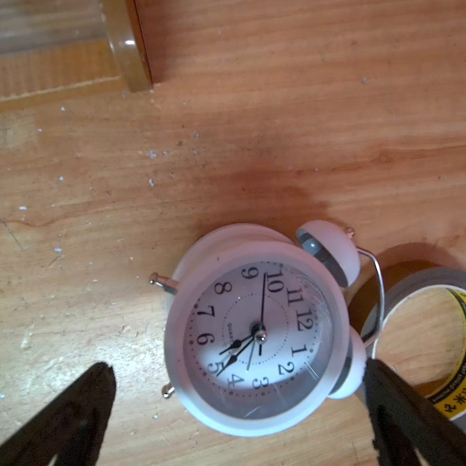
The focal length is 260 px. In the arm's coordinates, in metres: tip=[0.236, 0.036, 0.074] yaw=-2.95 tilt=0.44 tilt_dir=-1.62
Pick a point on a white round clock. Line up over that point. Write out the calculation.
White round clock: pixel (264, 346)
Spot straight below the gripper: (233, 349)
Error right in the picture ≈ 0.013 m
Error up in the picture ≈ 0.000 m
Picture right, in the arm's axes = (cos(yaw), sin(yaw)) = (cos(-2.95), sin(-2.95)) = (-0.982, -0.190)
Picture up, in the arm's axes = (-sin(yaw), cos(yaw)) = (0.190, -0.982)
Move = error right · picture right + error up · picture up = 0.013 · (-0.982, -0.190) + 0.000 · (0.190, -0.982) = (-0.013, -0.002) m
Target = tip + move = (0.236, 0.036) + (-0.013, -0.002) = (0.223, 0.034) m
Distance to move = √((-0.013)² + (-0.002)²) = 0.013 m
Already lined up (within 0.02 m)? 0.013 < 0.02, so yes
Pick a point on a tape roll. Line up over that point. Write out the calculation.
Tape roll: pixel (463, 397)
Spot straight below the gripper: (233, 349)
Error right in the picture ≈ 0.153 m
Error up in the picture ≈ -0.052 m
Picture right, in the arm's axes = (cos(yaw), sin(yaw)) = (cos(-2.95), sin(-2.95)) = (-0.982, -0.190)
Picture up, in the arm's axes = (-sin(yaw), cos(yaw)) = (0.190, -0.982)
Move = error right · picture right + error up · picture up = 0.153 · (-0.982, -0.190) + (-0.052) · (0.190, -0.982) = (-0.160, 0.022) m
Target = tip + move = (0.236, 0.036) + (-0.160, 0.022) = (0.076, 0.058) m
Distance to move = √((-0.160)² + 0.022²) = 0.162 m
Already lined up (within 0.02 m)? 0.162 ≥ 0.02, so no
